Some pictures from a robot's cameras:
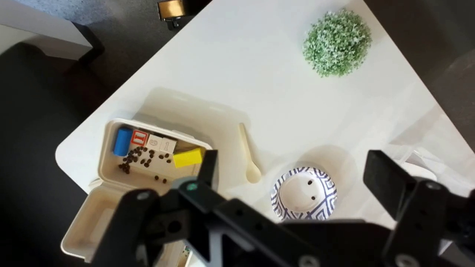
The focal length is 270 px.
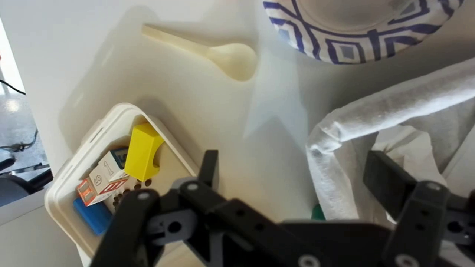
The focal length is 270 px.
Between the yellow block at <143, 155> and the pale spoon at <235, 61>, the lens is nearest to the pale spoon.
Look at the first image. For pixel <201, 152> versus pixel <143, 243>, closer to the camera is pixel <143, 243>.
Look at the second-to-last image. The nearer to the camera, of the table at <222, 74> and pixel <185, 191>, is pixel <185, 191>.
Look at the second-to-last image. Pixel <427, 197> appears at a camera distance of 10.8 centimetres.
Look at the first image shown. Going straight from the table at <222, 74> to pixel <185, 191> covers 51.9 centimetres.
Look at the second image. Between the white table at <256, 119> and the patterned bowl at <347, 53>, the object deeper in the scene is the white table.
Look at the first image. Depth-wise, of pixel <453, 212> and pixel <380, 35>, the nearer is pixel <453, 212>.
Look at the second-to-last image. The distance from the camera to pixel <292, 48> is 59.4 centimetres.
